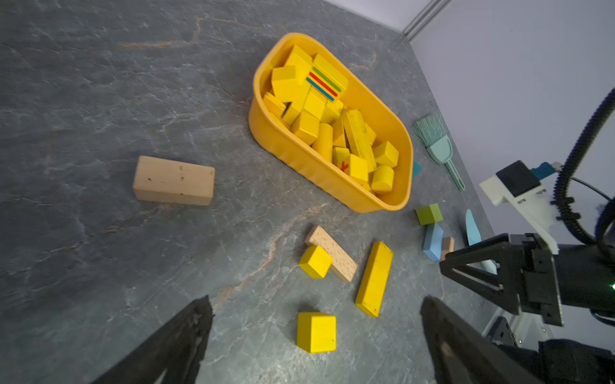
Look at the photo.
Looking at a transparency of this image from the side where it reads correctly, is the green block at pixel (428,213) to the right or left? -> right
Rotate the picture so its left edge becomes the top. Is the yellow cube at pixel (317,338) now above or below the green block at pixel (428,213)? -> above
